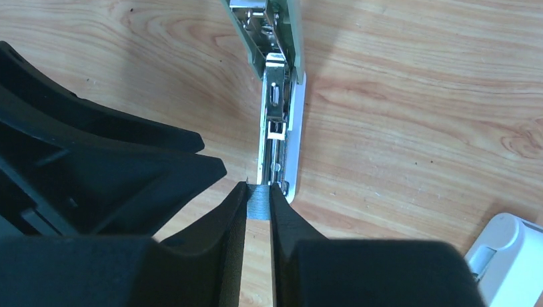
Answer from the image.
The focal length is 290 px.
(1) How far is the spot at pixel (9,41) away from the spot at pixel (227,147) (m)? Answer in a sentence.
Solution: The vector from the spot at pixel (9,41) to the spot at pixel (227,147) has a length of 0.211m.
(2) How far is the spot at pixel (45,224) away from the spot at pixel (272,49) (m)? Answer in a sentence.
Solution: The vector from the spot at pixel (45,224) to the spot at pixel (272,49) has a length of 0.130m.
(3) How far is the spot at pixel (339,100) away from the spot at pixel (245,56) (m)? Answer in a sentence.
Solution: The vector from the spot at pixel (339,100) to the spot at pixel (245,56) has a length of 0.075m.
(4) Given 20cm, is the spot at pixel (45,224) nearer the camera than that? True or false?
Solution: true
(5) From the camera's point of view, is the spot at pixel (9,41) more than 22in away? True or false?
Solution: false
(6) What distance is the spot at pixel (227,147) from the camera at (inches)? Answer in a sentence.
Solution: In this image, the depth of the spot at pixel (227,147) is roughly 9.0in.
